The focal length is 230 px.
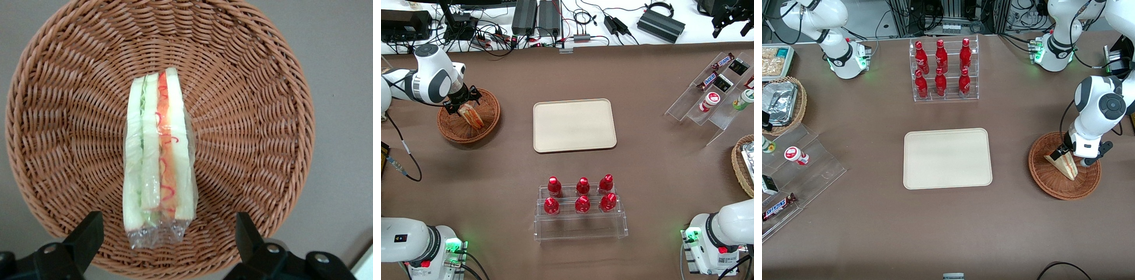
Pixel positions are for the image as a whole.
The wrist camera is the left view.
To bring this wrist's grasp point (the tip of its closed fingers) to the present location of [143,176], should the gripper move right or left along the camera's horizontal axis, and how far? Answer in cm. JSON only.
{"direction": "left", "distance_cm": 1.9}

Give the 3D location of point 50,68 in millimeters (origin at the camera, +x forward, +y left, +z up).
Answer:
(217, 133, 72)

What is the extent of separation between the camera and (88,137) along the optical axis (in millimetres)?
257

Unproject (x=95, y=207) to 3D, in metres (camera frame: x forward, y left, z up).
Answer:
(0.261, 0.108, -0.075)

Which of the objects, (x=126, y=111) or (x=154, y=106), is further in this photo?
(x=126, y=111)

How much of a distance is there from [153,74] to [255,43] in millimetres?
101

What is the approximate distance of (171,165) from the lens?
6.58 inches

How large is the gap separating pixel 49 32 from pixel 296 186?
10.51 inches

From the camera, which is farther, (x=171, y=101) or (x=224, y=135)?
(x=224, y=135)

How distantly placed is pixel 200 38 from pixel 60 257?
221 millimetres

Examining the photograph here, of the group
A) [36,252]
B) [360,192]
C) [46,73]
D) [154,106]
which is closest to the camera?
[36,252]

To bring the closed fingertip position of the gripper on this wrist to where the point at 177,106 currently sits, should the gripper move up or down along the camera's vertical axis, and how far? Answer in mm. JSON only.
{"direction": "up", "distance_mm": 83}

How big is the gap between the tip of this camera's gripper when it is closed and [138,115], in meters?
0.086

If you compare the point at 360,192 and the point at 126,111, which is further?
the point at 360,192

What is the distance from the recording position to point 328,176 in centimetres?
27.8

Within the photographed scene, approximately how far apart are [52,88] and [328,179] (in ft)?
1.091

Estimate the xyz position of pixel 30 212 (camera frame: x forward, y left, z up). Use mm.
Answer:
(280, 196, -87)

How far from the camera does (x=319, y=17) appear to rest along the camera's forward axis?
0.822 feet

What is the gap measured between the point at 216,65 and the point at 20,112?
0.199 m

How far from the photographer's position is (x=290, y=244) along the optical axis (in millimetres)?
290

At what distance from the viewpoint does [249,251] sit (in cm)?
11.6

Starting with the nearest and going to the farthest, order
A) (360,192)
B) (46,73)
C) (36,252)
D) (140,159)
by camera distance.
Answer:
(36,252), (140,159), (46,73), (360,192)

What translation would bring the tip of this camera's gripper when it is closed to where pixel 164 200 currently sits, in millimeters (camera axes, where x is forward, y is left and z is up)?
(-8, 4, 13)

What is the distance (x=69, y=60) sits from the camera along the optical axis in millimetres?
225

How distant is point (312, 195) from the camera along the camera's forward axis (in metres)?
0.281

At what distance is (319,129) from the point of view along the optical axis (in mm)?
269

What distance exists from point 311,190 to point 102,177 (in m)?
0.254
